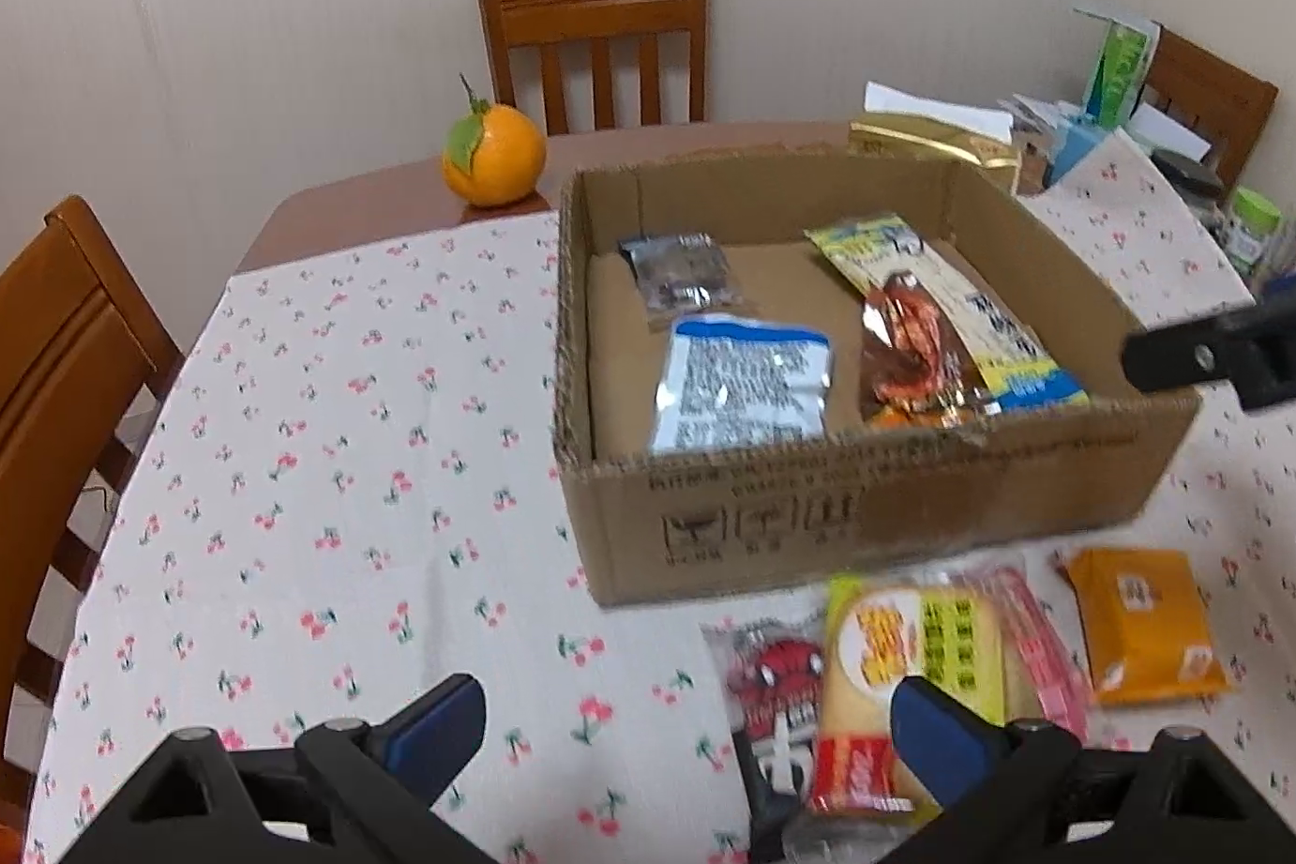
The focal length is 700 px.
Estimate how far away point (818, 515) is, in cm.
23.2
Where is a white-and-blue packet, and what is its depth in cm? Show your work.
Pixel: (745, 386)
Opposite edges: (660, 381), (826, 398)
Apparent span = √((826 - 660)² + (398 - 381)²) = 167 px
Real span ≈ 7.2 cm
Distance from the camera = focal length · real span / apparent span = 700 · 7.2 / 167 = 30.2 cm
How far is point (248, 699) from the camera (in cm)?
23.1
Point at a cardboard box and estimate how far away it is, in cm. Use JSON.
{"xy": [885, 499], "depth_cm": 23.2}
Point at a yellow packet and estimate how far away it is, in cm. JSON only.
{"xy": [895, 649], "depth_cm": 20.4}
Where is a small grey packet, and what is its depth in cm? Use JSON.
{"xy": [684, 279], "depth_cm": 35.2}
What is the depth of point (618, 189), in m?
0.369
